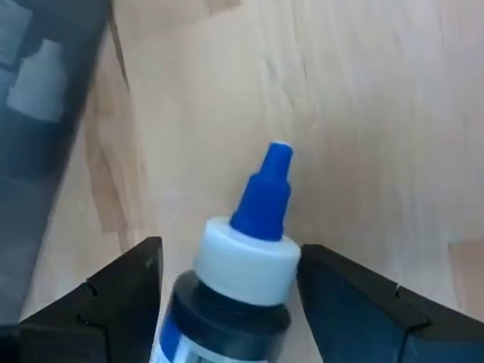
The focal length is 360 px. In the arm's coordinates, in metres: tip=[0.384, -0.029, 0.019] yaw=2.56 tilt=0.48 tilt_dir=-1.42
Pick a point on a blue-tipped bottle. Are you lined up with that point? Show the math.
Blue-tipped bottle: at (232, 271)
Going straight down, the gripper lands at: (232, 255)
Offset right in the picture ≈ 0.005 m
Offset up in the picture ≈ 0.000 m
Picture right, in the arm's axes = (cos(yaw), sin(yaw)) = (cos(2.56), sin(2.56)) = (-0.836, 0.549)
Picture up, in the arm's axes = (-sin(yaw), cos(yaw)) = (-0.549, -0.836)
Move = offset right · picture right + offset up · picture up = 0.005 · (-0.836, 0.549) + 0.000 · (-0.549, -0.836) = (-0.004, 0.003) m
Goal = tip + move = (0.384, -0.029) + (-0.004, 0.003) = (0.380, -0.026) m
Length of the move = √((-0.004)² + 0.003²) = 0.005 m
Lined up (within 0.02 m)? 0.005 < 0.02, so yes
